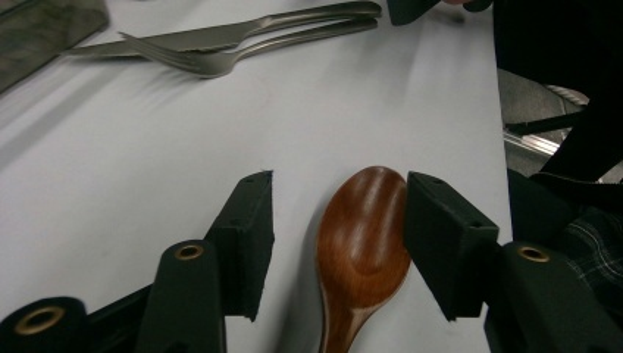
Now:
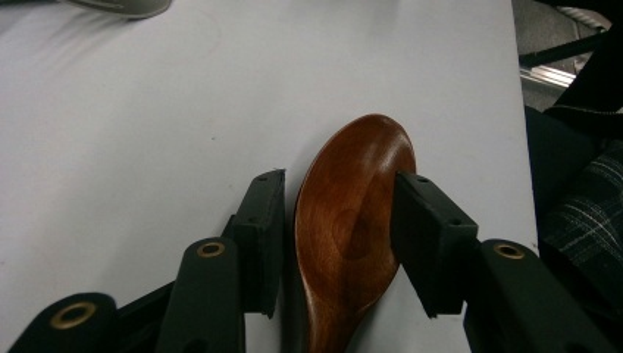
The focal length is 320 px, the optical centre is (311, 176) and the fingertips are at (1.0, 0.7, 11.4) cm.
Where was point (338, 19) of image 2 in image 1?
[361, 88]
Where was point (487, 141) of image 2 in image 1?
[476, 195]
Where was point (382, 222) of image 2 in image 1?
[391, 247]
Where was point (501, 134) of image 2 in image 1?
[488, 190]
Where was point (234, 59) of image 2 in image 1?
[279, 115]
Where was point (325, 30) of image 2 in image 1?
[350, 96]
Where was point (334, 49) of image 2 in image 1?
[356, 111]
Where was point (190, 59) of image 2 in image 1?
[246, 112]
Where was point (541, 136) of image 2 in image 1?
[525, 198]
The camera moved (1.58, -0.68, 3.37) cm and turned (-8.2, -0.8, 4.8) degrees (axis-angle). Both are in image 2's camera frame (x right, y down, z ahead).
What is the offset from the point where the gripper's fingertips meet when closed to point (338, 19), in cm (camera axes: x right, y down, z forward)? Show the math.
In image 1: (361, 88)
Lens distortion: small
Corrected for the turn = (361, 88) rotated by (8.2, 0.8, -4.8) degrees = (358, 32)
Shift in x = 358 - 338 = 20 px
Pixels from centre = 358 - 311 = 47 px
Depth = (focal length * move right - pixels from centre * move ahead) / shift = (320 * 1.58 - 47 * 3.37) / 20 = (505.6 - 158.39) / 20 = 347.21 / 20 = 17.4 cm
Right of the camera = (x - centre x) * depth / focal length = (338 - 311) * 17.4 / 320 = 1.5 cm
Down from the camera = (y - centre y) * depth / focal length = (19 - 176) * 17.4 / 320 = -8.5 cm
From the fingertips = (right, down, depth) - fingertips = (1.5, -8.5, 17.4) - (1.0, 0.7, 11.4) = (0.5, -9.2, 6.0) cm
Between the fingers? no
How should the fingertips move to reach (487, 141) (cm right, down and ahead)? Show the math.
In image 1: (476, 195)
Lens distortion: small
Corrected for the turn = (476, 195) rotated by (8.2, 0.8, -4.8) degrees = (482, 135)
Shift in y = 135 - 141 = -6 px, too small to triangulate
Depth by eye ~ 14.3 cm
Right of the camera = (x - centre x) * depth / focal length = (487 - 311) * 14.3 / 320 = 7.9 cm
Down from the camera = (y - centre y) * depth / focal length = (141 - 176) * 14.3 / 320 = -1.6 cm
From the fingertips = (right, down, depth) - fingertips = (7.9, -1.6, 14.3) - (1.0, 0.7, 11.4) = (6.9, -2.3, 2.9) cm
Between the fingers? no
